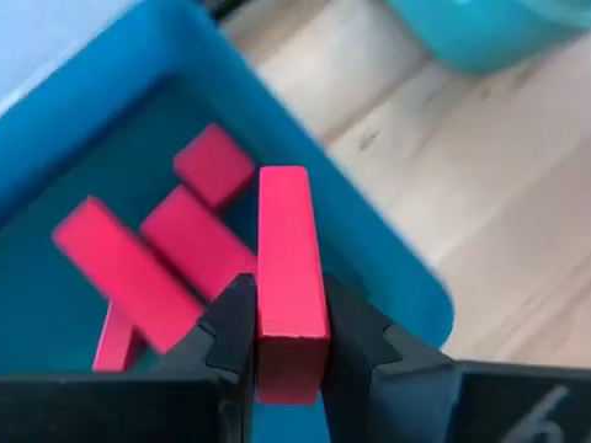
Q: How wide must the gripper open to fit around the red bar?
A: 1.4 cm
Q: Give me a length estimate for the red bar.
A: 6.2 cm
